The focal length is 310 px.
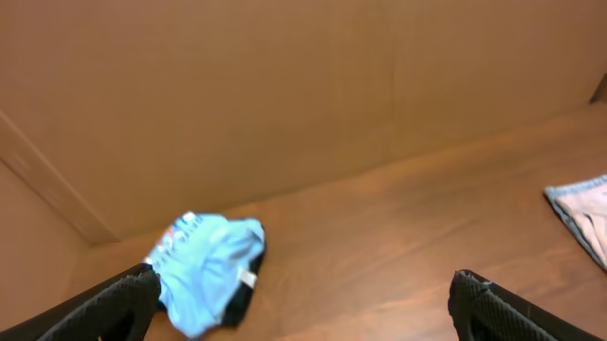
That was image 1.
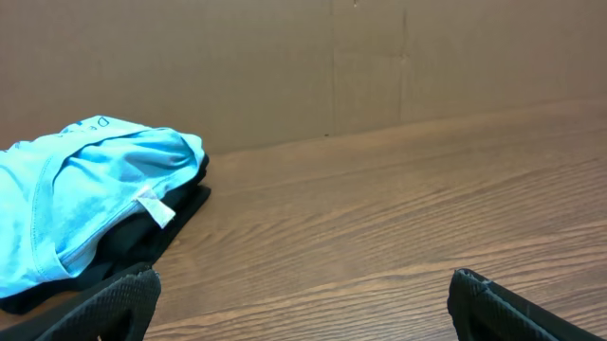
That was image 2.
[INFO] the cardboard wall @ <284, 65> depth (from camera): 0.570 m
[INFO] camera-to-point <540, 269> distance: 0.303 m
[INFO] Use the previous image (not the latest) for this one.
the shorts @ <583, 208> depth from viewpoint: 0.669 m
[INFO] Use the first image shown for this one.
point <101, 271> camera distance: 0.784 m
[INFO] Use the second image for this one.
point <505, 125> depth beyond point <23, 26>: 0.145 m
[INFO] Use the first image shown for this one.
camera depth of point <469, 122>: 0.878 m
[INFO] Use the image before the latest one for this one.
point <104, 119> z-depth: 0.640 m
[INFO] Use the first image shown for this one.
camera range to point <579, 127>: 0.893 m
